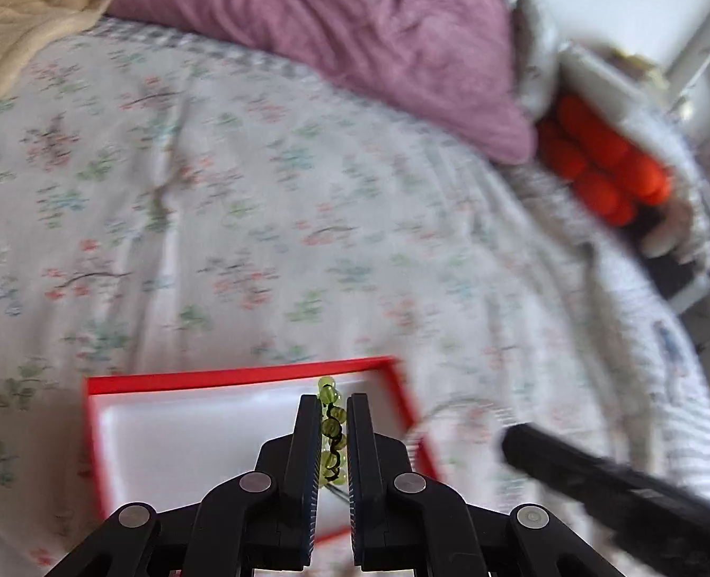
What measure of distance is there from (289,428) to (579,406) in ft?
1.230

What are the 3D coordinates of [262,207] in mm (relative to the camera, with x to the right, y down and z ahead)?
(-82, -72, 334)

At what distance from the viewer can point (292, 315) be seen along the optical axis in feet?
0.966

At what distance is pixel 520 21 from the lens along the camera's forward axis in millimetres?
678

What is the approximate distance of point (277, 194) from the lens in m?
0.347

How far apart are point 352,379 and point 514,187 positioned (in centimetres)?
59.5

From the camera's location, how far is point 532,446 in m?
0.135

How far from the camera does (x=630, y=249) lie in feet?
2.664

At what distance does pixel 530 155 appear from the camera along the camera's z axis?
73.3 centimetres

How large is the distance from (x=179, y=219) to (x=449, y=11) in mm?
646

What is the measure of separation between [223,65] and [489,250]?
0.400m

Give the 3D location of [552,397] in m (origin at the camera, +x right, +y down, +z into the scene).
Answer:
(0.228, 0.122, 0.392)

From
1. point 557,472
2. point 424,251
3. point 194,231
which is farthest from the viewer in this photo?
point 424,251

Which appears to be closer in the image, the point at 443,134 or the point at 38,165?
the point at 38,165

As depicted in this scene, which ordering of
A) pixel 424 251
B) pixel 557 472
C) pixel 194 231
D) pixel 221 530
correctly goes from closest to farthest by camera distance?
pixel 221 530 → pixel 557 472 → pixel 194 231 → pixel 424 251

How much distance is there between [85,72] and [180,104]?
0.122m

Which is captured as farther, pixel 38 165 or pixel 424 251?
pixel 424 251

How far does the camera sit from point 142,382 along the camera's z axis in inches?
6.41

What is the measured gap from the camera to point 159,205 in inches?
11.20

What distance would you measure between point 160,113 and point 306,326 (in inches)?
9.50

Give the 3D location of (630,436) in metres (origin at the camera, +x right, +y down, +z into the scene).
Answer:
(0.366, 0.190, 0.391)

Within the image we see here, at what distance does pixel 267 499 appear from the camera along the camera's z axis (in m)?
0.075

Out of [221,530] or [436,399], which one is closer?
[221,530]
